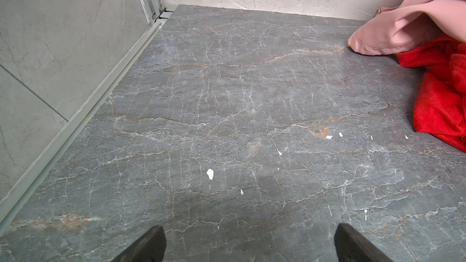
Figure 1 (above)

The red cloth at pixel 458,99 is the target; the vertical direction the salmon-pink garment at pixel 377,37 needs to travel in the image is down.
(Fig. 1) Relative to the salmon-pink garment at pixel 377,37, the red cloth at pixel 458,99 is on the right in the image.
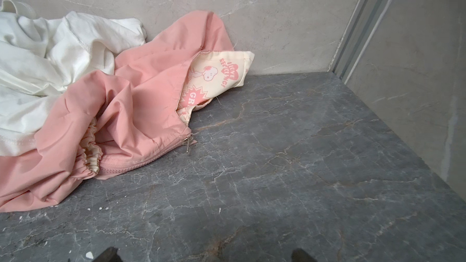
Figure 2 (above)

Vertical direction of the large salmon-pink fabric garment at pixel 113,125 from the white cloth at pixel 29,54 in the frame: down
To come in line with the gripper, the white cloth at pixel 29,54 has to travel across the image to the right.
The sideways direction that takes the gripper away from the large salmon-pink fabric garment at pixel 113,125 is right.
